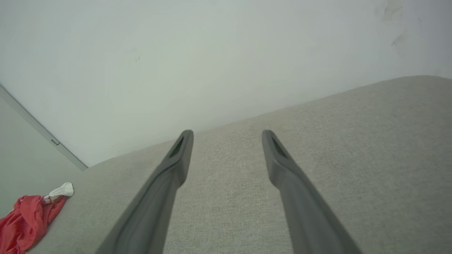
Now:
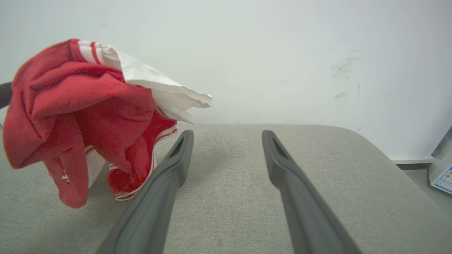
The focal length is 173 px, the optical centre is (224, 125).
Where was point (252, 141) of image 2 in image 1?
[304, 120]
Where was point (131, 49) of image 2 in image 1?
[164, 71]
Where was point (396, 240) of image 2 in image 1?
out of view
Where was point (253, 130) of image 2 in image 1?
[302, 109]
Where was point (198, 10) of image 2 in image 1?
[211, 10]
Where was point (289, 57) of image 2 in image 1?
[320, 19]
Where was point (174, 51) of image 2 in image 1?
[201, 59]
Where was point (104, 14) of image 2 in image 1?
[135, 49]
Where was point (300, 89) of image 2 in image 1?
[344, 49]
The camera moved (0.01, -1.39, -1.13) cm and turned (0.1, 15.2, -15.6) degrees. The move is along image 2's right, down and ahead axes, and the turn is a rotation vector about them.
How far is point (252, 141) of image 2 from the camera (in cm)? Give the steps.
Match in image 1: (304, 120)
Lens distortion: small
With the camera's turn undone = (304, 120) rotated by (-0.1, -15.2, 15.6) degrees = (252, 135)
Shift in y = 135 - 141 = -6 px, too small to triangulate
Depth ≈ 38.1 cm
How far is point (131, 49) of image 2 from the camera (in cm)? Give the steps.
Match in image 1: (164, 71)
Lens distortion: small
With the camera's turn undone = (164, 71) rotated by (-0.1, -15.2, 15.6) degrees = (127, 42)
Shift in y = 42 - 49 = -7 px, too small to triangulate
Depth ≈ 52.4 cm
